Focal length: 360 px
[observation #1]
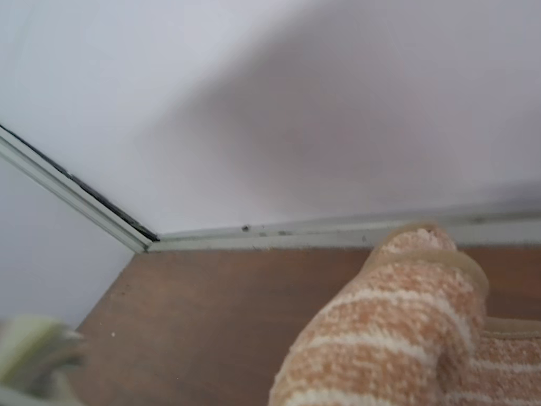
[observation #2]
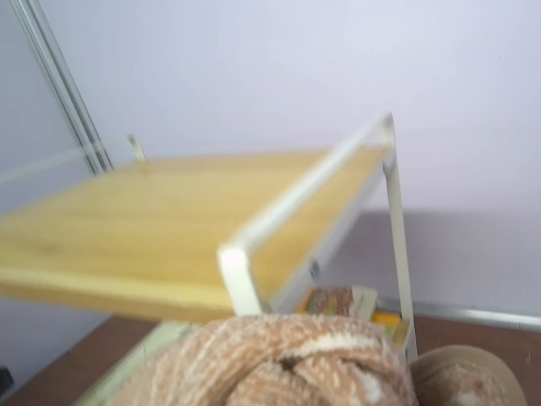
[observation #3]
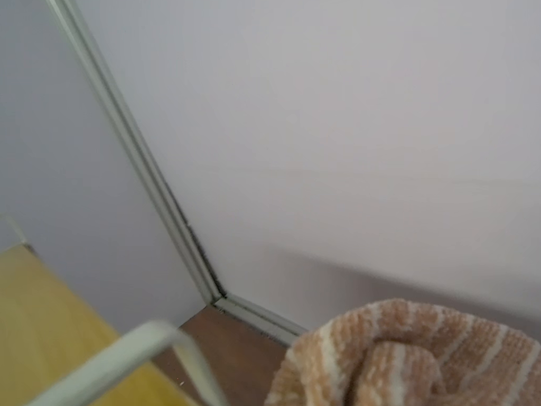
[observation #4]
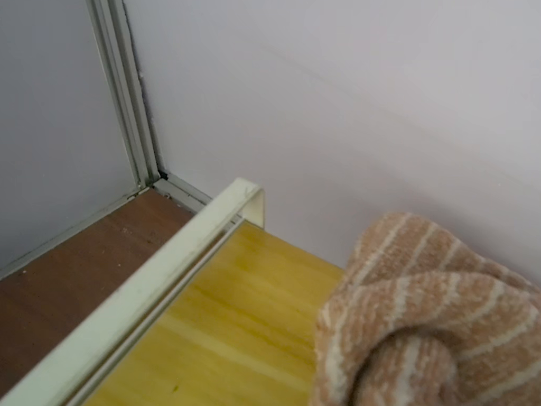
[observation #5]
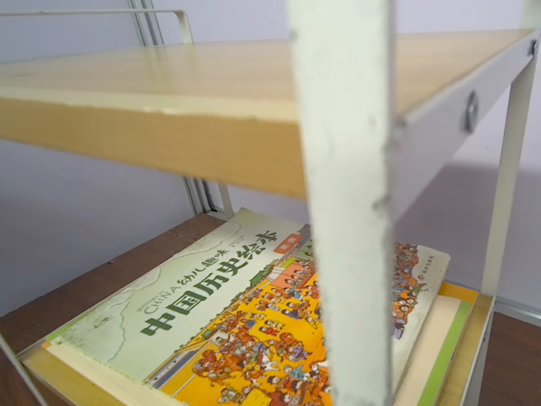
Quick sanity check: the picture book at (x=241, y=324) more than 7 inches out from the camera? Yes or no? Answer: Yes
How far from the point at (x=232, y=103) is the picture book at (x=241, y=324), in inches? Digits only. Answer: 8.5
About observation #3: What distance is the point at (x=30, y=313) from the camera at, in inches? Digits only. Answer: 7.4
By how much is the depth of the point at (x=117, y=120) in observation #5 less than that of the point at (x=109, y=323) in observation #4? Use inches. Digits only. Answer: 2.0
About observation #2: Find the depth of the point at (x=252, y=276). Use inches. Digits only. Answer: 5.1
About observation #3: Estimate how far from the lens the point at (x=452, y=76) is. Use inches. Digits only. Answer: 9.0
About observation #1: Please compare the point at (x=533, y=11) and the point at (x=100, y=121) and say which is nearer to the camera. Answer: point at (x=533, y=11)
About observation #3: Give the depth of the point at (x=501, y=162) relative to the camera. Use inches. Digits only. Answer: 8.9
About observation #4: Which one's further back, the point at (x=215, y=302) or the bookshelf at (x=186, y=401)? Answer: point at (x=215, y=302)
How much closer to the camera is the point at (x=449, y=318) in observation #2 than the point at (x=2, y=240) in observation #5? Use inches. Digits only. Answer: 5.8
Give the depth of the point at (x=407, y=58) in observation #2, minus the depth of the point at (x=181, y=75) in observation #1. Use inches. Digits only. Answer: 4.1
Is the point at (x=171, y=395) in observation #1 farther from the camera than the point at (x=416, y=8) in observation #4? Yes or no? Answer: Yes
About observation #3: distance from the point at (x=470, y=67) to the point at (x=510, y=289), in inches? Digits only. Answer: 6.7
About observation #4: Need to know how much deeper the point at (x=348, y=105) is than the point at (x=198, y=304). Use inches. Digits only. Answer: 9.0
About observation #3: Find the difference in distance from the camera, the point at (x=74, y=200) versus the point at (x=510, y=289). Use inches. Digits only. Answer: 17.5
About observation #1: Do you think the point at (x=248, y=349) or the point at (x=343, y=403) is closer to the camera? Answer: point at (x=343, y=403)
